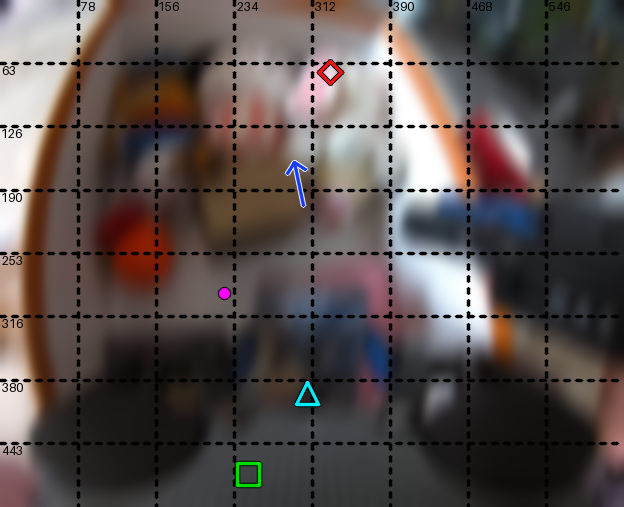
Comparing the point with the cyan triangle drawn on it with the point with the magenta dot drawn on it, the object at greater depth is the point with the magenta dot drawn on it.
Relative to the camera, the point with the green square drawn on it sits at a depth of 4.2 cm.
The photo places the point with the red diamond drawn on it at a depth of 16.5 cm.
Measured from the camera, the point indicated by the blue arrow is 17.5 cm away.
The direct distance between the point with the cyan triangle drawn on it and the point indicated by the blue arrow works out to 13.3 cm.
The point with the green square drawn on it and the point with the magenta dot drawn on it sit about 16.1 cm from each other.
